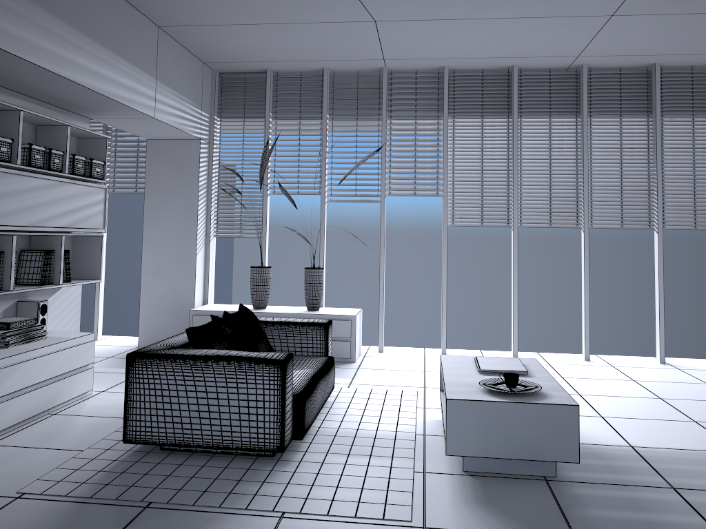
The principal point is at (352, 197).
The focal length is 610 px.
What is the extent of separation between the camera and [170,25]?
17.8 feet

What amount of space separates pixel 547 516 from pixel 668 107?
16.6 feet

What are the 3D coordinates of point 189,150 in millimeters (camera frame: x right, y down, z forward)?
(-1753, -498, 6504)

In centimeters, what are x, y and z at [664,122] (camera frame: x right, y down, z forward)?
(326, -78, 636)

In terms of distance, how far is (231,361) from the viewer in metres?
3.21

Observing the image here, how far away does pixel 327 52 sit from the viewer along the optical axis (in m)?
6.10

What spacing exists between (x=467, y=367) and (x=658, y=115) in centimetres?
389

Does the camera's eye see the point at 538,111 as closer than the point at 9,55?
No

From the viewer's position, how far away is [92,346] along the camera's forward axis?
176 inches

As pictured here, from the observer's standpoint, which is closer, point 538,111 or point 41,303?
point 41,303

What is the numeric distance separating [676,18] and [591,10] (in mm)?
769

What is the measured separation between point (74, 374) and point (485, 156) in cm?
442

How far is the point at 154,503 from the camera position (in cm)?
269

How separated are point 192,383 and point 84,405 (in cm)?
148

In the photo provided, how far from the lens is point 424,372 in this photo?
5.46 metres

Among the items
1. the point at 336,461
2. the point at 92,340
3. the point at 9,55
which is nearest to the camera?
the point at 336,461

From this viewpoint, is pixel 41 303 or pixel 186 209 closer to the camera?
pixel 41 303

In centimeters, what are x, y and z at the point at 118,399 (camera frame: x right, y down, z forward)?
(-168, 146, 437)

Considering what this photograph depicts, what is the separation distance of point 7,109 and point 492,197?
15.0 ft

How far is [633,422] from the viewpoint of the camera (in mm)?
4041

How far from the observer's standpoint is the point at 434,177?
6.58 m

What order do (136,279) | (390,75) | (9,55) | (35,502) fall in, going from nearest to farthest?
1. (35,502)
2. (9,55)
3. (390,75)
4. (136,279)

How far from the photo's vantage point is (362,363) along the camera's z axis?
19.1 feet
